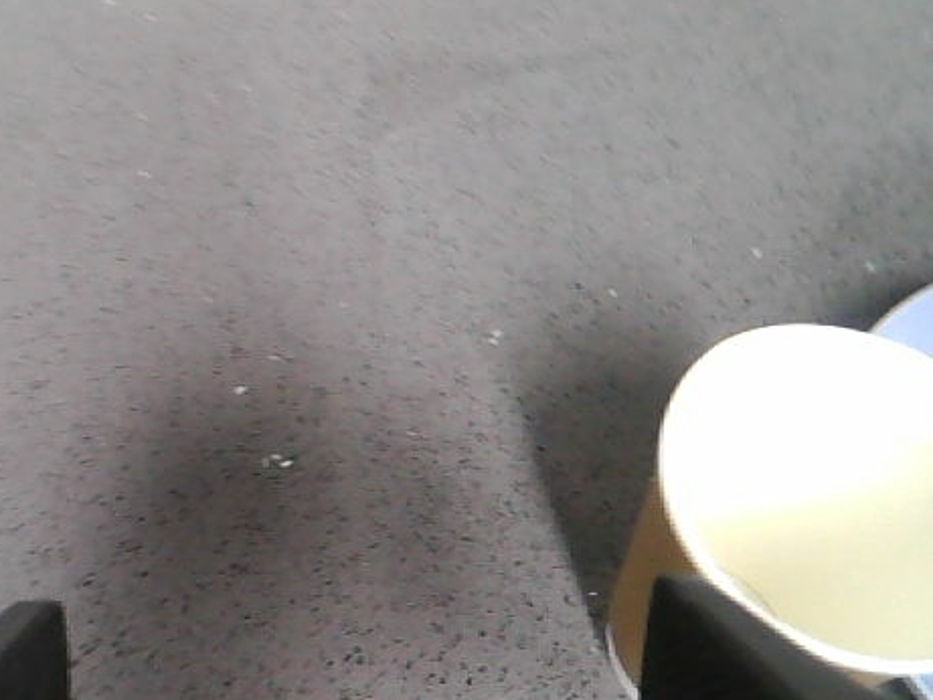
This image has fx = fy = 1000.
so is the paper cup @ [840, 476] left of the tool tip or what
Reply YES or NO.
NO
Along the approach axis only, how far from the fingertips to the paper cup @ [840, 476]?
5.7 in
